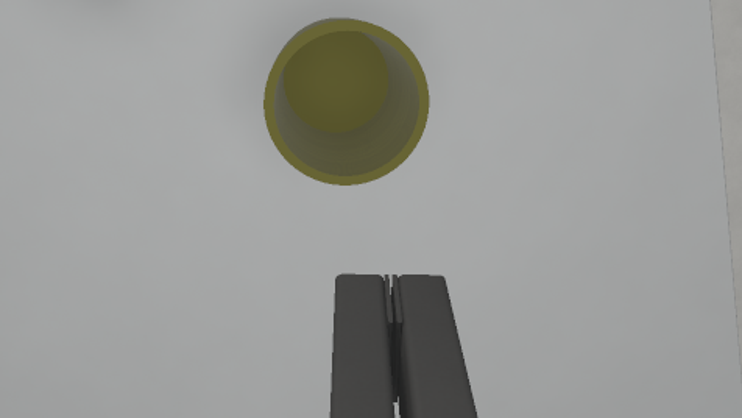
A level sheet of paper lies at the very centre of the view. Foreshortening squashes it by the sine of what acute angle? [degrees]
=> 70
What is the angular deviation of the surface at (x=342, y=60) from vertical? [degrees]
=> 90
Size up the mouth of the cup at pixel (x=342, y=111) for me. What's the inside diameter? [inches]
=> 2.5
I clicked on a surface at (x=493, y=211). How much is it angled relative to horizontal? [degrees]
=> 0
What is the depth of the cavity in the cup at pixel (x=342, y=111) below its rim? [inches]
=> 3.3
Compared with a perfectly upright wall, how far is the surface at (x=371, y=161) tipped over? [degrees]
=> 1
